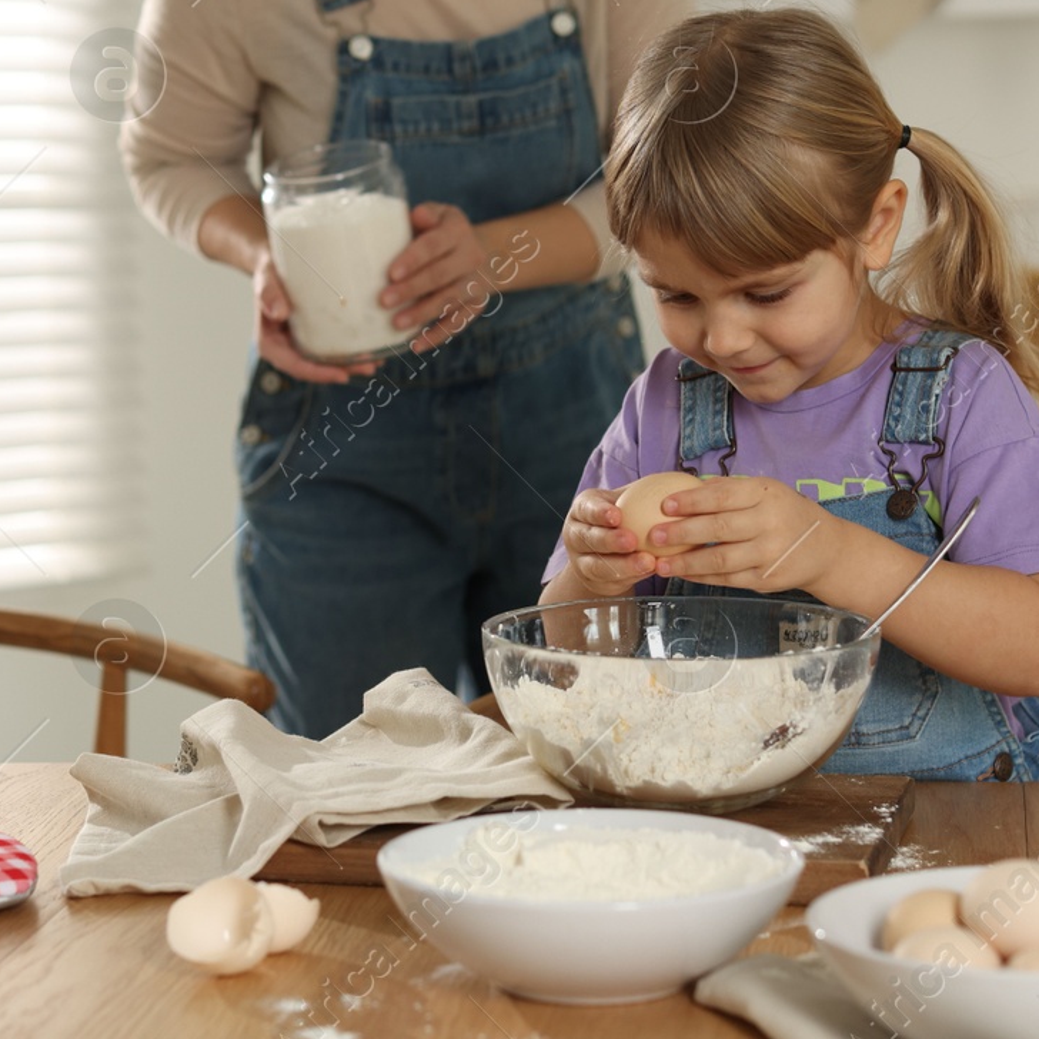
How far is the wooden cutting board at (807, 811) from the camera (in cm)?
102.3
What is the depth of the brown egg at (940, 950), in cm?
74.4
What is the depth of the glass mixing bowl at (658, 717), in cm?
101.3
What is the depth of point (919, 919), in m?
0.77
